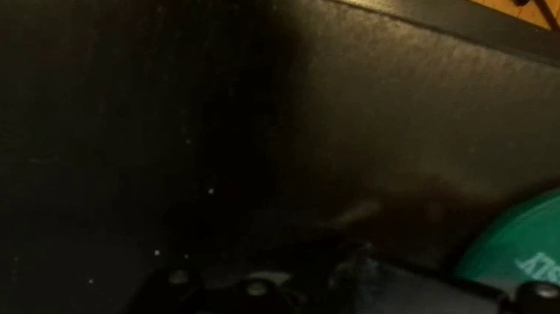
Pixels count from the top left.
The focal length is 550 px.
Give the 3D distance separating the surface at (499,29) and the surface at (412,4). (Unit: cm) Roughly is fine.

3

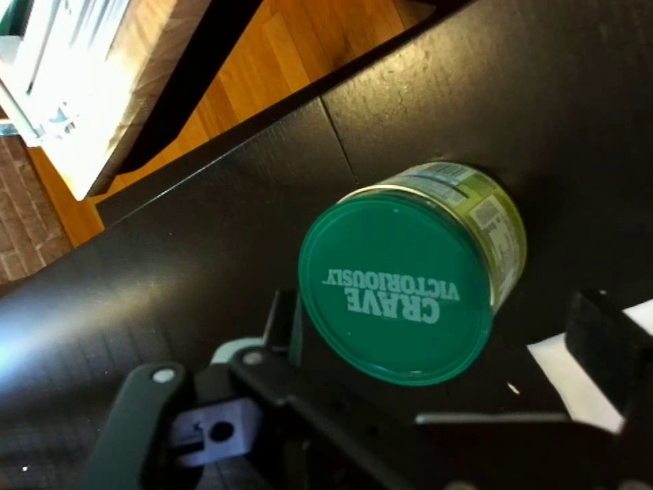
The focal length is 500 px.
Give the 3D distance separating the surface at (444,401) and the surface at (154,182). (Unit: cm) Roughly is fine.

74

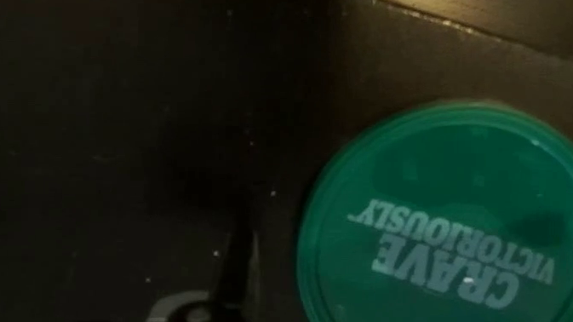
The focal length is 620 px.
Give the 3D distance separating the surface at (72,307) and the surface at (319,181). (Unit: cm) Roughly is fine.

8

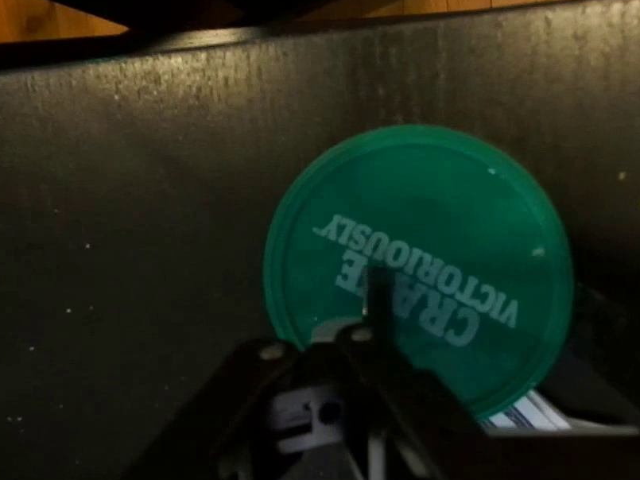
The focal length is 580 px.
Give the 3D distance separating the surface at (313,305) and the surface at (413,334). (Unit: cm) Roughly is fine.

3

